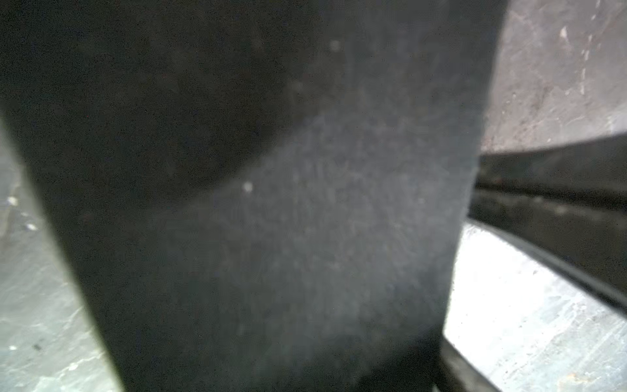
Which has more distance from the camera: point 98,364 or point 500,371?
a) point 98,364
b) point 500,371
b
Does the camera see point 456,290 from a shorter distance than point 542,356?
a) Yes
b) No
a
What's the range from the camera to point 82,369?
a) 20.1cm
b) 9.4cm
b
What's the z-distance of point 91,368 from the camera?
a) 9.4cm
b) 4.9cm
a
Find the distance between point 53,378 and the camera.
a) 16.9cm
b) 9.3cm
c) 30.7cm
b
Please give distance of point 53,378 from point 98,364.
1.8cm.
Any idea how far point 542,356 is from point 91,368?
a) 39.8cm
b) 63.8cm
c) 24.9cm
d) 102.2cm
c
